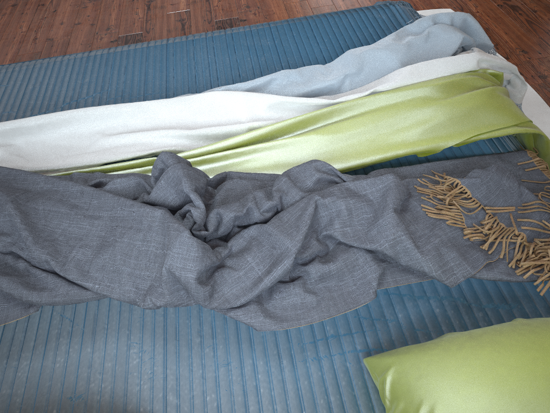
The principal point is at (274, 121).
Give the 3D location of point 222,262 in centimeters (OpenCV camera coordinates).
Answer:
(-11, 30, 100)

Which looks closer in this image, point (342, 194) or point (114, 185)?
point (342, 194)

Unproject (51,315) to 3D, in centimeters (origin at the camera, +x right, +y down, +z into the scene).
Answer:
(-52, 45, 108)

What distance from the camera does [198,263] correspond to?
3.01 feet

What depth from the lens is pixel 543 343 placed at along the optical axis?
31.4 inches

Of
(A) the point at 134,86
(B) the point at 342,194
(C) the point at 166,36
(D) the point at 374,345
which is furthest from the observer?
(C) the point at 166,36

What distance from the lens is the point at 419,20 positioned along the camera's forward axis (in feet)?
5.55

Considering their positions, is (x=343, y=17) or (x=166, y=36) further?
(x=166, y=36)

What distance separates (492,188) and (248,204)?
1.93ft

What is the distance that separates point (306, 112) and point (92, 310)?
0.79 meters

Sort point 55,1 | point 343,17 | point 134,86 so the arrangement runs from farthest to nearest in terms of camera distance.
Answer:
point 55,1
point 343,17
point 134,86

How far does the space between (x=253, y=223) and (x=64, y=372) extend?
0.50 metres

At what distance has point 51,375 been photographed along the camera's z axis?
0.98m

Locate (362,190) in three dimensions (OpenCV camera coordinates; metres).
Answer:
(0.21, 0.16, 1.11)

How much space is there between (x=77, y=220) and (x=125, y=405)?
408 mm

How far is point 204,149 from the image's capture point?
4.34 feet

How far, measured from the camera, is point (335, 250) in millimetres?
1038

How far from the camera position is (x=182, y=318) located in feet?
3.44

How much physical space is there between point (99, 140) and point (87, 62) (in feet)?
1.80

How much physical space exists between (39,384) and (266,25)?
4.71 ft

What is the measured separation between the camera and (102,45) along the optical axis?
2.50m

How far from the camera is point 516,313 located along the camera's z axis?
1.00 metres

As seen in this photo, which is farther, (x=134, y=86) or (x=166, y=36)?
(x=166, y=36)
